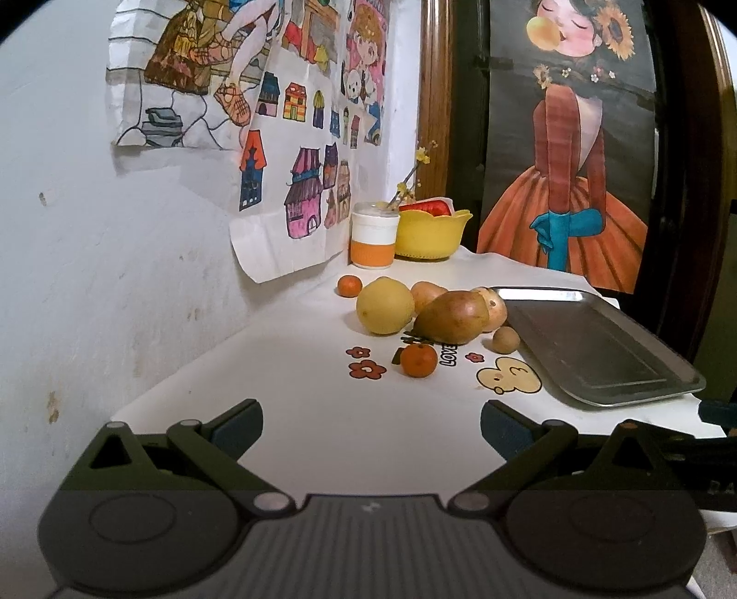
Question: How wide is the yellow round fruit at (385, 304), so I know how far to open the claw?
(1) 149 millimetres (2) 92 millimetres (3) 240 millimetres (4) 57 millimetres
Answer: 4

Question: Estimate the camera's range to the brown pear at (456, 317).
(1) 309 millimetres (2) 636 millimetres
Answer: 1

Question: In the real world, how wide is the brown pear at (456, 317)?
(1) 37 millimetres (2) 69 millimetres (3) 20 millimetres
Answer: 2

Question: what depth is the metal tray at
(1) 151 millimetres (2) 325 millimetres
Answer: 2

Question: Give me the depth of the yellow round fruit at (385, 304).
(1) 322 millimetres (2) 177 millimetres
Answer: 1

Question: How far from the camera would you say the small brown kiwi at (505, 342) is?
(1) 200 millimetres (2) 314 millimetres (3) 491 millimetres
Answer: 2

